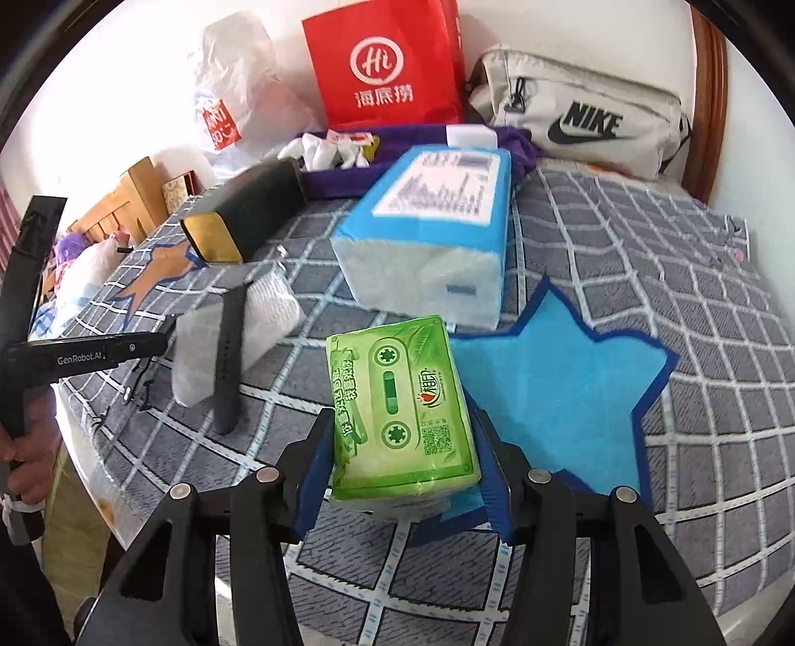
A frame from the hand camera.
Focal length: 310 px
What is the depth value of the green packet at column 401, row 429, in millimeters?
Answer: about 105 millimeters
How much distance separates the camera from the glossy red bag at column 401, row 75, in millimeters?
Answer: about 335 millimeters
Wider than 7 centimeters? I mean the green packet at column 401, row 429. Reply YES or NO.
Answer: NO
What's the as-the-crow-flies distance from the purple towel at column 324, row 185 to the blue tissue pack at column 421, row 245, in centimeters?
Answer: about 22.2 centimeters
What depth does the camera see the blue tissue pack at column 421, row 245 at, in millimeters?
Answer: about 140 millimeters
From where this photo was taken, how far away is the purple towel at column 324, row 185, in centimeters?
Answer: about 29.8 centimeters
